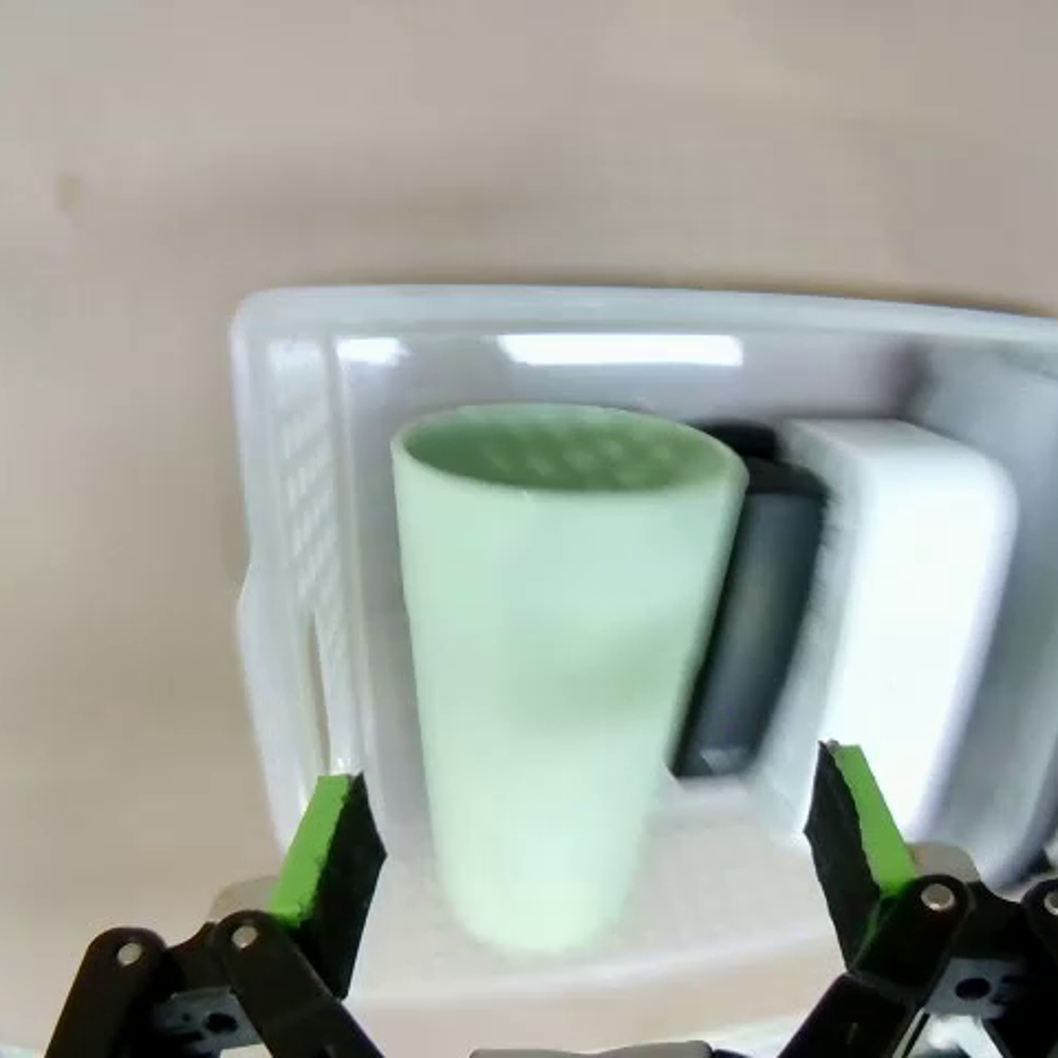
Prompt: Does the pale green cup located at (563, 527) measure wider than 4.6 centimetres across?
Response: yes

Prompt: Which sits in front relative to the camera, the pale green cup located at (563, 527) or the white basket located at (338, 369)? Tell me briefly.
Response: The pale green cup sits closer.

